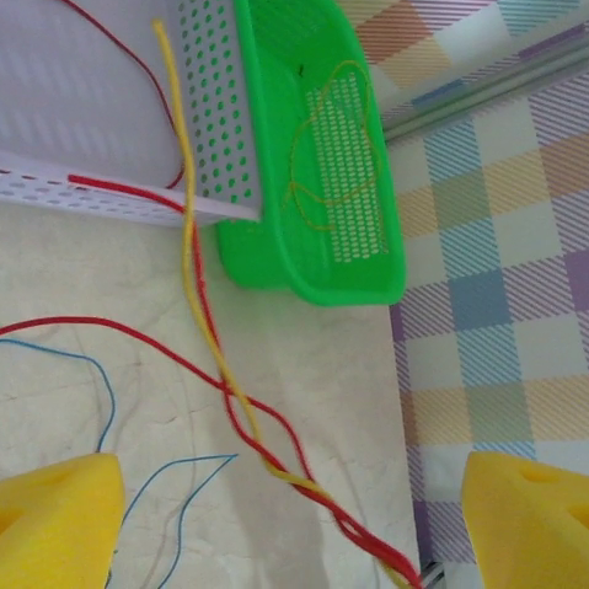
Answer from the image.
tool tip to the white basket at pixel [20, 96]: 0.35 m
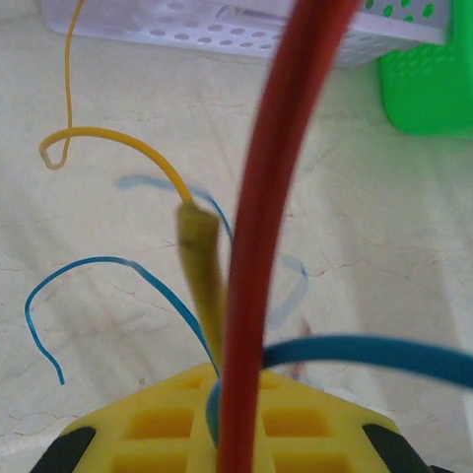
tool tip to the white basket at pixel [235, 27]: 0.20 m
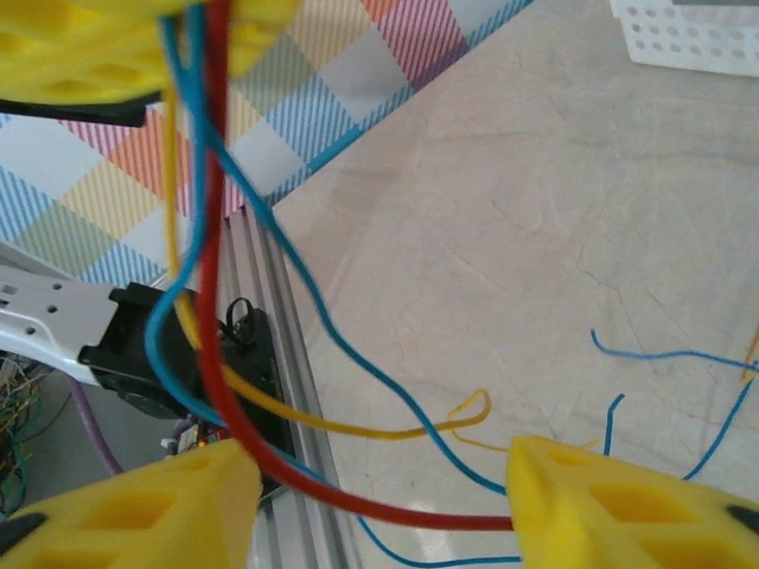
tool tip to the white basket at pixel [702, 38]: 0.39 m
